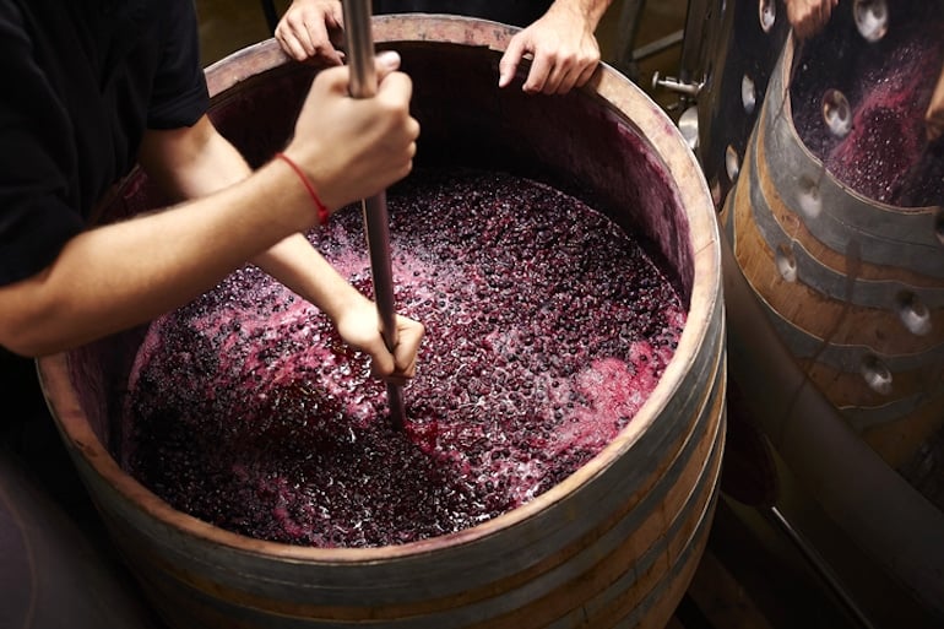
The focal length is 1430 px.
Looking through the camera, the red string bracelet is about 115 centimetres away.
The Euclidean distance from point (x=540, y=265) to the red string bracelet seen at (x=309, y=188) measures 58 centimetres.
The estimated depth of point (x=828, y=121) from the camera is 124 centimetres.
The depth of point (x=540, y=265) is 169 centimetres.
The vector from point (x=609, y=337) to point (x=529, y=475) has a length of 21 centimetres.
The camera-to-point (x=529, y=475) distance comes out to 148 centimetres.
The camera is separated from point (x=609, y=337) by 160 centimetres.
